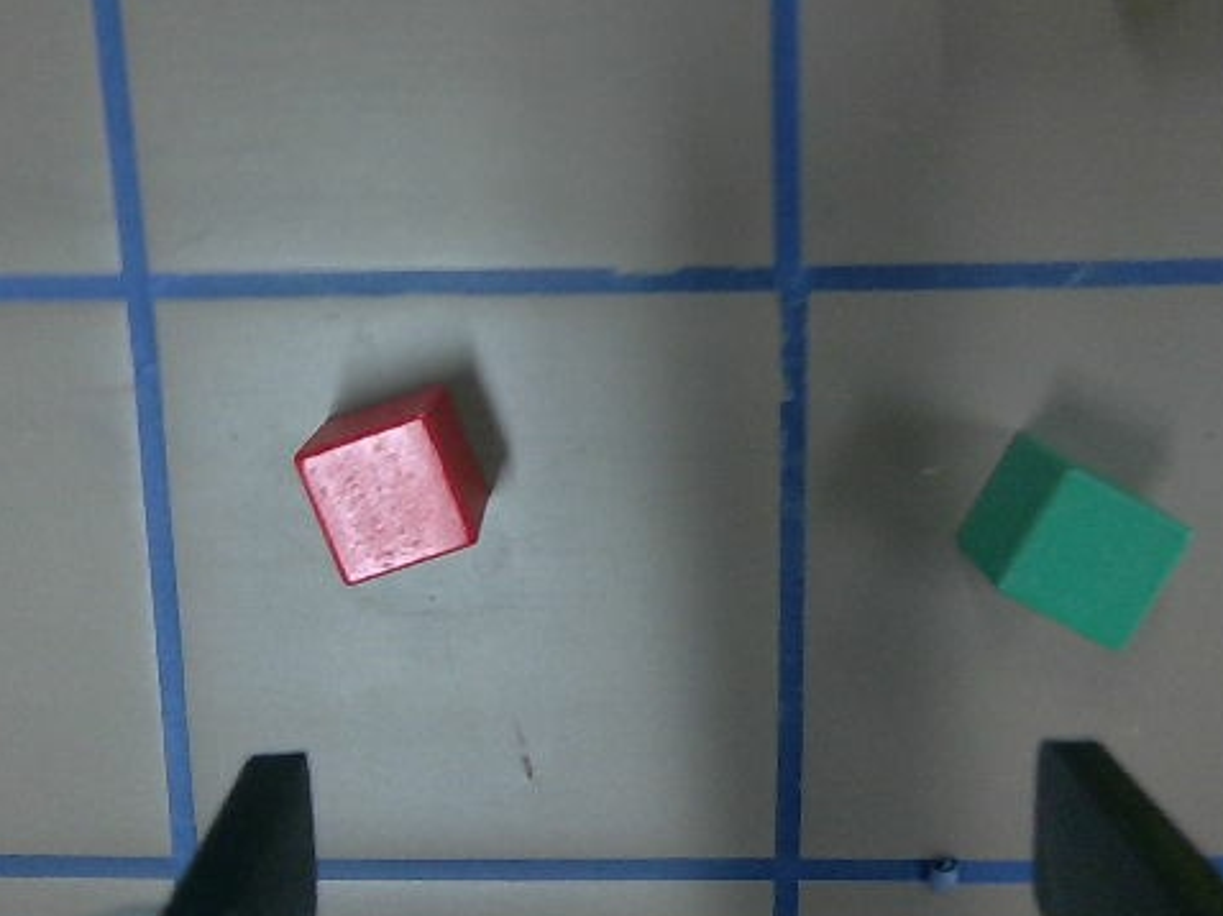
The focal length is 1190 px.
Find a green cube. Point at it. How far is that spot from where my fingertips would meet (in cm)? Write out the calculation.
Where the fingertips would meet: at (664, 773), depth ≈ 16.0 cm
Green cube: at (1068, 546), depth ≈ 39.6 cm
Forward = object depth - fingertip depth = 39.6 - 16.0 = 23.6 cm
Right of the fingertips ≈ 15.3 cm
Down from the fingertips ≈ 0.9 cm
Straight-line distance = √(forward² + right² + down²) = √(23.6² + 15.3² + 0.9²) = 28.1 cm
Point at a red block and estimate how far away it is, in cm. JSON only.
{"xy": [392, 477], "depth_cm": 39.8}
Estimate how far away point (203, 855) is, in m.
0.121
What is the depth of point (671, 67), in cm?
42.1
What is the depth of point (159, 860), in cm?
48.0
